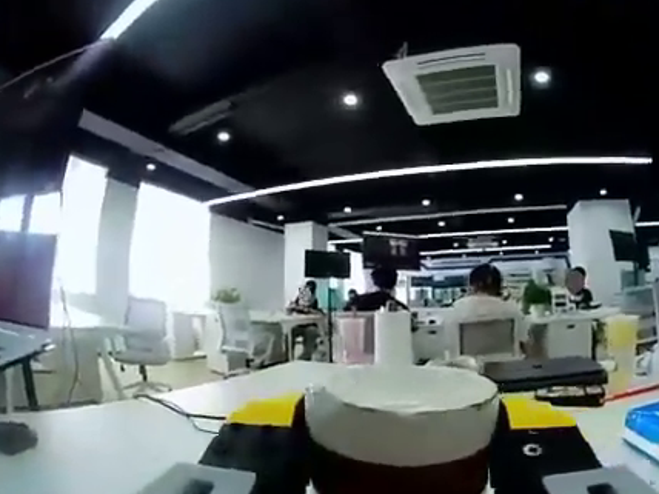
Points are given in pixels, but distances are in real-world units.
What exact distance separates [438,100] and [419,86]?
0.244 metres

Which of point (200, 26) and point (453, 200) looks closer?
point (200, 26)

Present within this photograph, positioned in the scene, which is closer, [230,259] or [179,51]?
[179,51]

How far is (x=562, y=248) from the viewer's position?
4191mm

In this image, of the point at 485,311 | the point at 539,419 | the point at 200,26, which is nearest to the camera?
the point at 539,419

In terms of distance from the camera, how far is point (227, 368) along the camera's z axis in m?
3.221

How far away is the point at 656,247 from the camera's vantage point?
3558 millimetres

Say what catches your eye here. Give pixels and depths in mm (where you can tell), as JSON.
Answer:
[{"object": "white cup lid", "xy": [398, 410], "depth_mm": 77}, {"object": "mouse", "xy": [14, 436]}, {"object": "monitor", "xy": [10, 277]}, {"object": "dark band", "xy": [402, 487]}]

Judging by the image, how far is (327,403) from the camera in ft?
0.290

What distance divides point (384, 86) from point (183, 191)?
12.040 feet

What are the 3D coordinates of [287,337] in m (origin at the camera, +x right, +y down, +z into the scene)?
(-0.505, 1.021, 3.598)

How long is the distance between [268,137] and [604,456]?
4.037 metres

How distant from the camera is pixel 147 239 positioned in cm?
428.3

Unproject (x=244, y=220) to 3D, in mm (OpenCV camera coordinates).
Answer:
(-1568, -473, 5786)

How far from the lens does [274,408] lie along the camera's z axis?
0.310 ft

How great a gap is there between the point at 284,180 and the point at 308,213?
127.0cm

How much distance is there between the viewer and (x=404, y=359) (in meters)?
0.765

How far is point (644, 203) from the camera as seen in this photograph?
3559 mm
